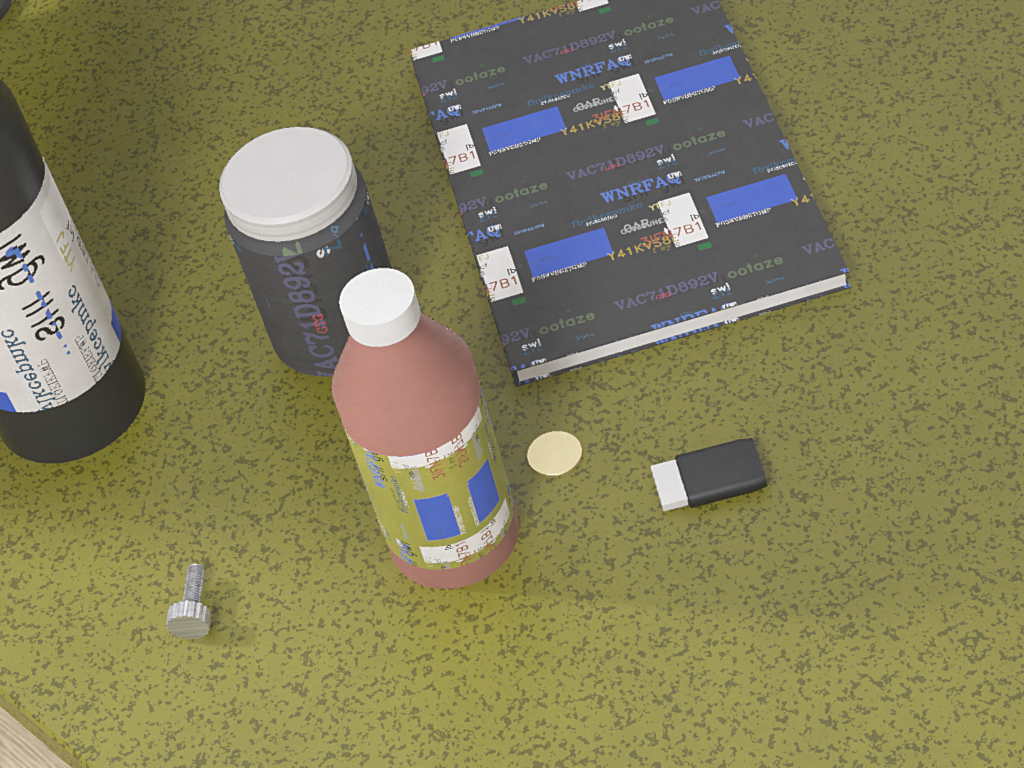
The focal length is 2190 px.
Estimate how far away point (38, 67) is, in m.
1.25
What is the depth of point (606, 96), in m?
1.14
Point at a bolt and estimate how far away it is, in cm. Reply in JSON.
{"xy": [190, 610], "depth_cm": 96.1}
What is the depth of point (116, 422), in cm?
105.1
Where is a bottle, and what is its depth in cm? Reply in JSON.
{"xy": [422, 436], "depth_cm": 88.6}
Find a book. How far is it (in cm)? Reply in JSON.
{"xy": [620, 180], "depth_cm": 109.4}
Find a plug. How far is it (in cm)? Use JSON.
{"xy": [709, 475], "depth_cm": 97.1}
